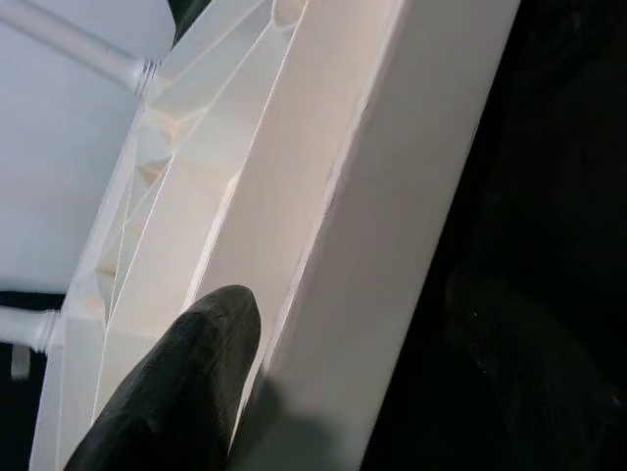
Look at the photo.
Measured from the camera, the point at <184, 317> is 8.2 centimetres away.
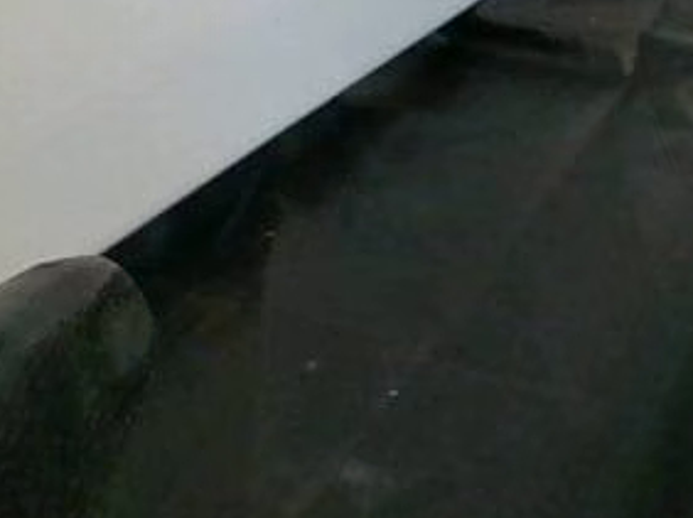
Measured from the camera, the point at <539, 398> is 30.5 centimetres away.
